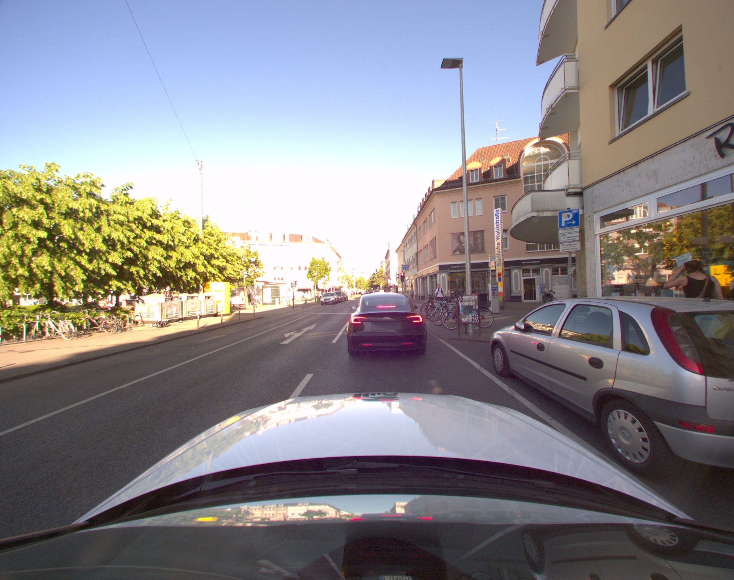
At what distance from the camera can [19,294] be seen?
10195 mm

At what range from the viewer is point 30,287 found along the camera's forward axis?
998 cm

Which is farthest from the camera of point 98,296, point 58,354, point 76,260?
point 98,296

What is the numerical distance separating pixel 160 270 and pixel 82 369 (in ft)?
36.8

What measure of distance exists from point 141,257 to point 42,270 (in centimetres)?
389

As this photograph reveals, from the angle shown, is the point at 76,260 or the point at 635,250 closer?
the point at 635,250

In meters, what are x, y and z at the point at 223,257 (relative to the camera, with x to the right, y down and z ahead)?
(-11.82, -2.40, 21.76)

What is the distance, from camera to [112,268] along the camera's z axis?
489 inches

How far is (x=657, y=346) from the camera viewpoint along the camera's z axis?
2.19 m

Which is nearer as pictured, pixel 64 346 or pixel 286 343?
pixel 286 343

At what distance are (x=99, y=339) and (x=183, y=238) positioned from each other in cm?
758

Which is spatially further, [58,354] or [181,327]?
[181,327]

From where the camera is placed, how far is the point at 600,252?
8.08m

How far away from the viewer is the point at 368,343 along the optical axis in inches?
229

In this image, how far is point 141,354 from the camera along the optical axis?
7791 millimetres

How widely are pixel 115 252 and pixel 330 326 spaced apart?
425 inches

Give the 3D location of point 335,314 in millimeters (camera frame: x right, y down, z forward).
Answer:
(-2341, 1673, 17673)

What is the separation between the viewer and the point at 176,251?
16.2 meters

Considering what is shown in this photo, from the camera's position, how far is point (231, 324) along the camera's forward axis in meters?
15.0

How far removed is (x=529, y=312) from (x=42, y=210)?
15.8 metres

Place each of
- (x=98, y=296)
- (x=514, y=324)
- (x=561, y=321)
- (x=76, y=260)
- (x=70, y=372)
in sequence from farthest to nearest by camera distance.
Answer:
(x=98, y=296)
(x=76, y=260)
(x=70, y=372)
(x=514, y=324)
(x=561, y=321)

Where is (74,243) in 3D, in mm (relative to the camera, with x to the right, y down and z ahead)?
(-12530, -1877, 11543)

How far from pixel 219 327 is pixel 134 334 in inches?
127
